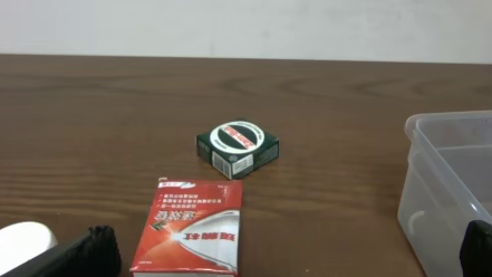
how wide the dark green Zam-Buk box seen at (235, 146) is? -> around 2.7 in
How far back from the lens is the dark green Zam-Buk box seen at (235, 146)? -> around 14.3 in
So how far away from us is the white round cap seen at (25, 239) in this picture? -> around 6.5 in
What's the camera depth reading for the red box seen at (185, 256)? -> around 9.8 in
